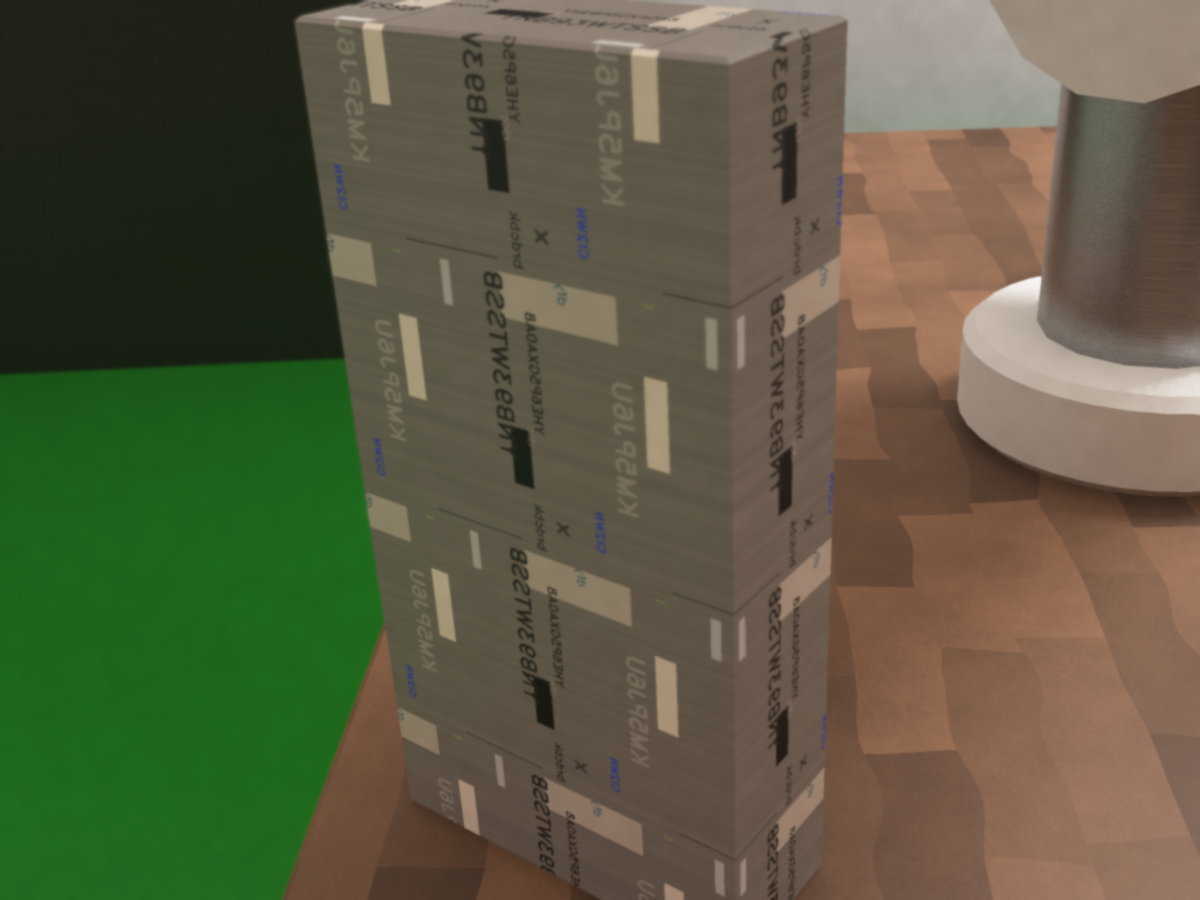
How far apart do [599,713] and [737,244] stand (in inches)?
4.16

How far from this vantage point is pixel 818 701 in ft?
0.90

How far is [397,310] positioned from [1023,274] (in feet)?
1.39

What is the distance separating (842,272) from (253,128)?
2.35 m

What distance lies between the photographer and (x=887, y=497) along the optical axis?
441mm

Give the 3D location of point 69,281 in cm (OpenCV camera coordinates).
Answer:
(-113.1, -35.9, 290.9)

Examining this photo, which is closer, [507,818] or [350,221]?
[350,221]

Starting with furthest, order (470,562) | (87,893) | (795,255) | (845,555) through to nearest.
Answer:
(87,893) → (845,555) → (470,562) → (795,255)

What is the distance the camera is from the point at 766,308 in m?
0.22

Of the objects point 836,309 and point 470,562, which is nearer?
point 836,309

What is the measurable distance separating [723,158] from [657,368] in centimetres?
3.9

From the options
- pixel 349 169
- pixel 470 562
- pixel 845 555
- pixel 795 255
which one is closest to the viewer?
pixel 795 255

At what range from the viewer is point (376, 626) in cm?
206.7

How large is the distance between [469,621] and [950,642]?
0.15 meters

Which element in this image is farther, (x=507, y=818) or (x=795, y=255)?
(x=507, y=818)

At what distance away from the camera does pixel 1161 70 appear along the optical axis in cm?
38.1

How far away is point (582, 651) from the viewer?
263mm

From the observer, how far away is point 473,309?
0.799 ft

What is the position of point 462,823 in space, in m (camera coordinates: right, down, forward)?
(-0.032, 0.086, 0.315)

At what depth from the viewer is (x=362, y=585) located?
7.122ft

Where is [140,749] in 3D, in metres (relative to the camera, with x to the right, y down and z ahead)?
(-0.618, 0.403, 1.837)

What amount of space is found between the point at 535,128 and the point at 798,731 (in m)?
0.13

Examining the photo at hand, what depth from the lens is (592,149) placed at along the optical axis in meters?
0.21
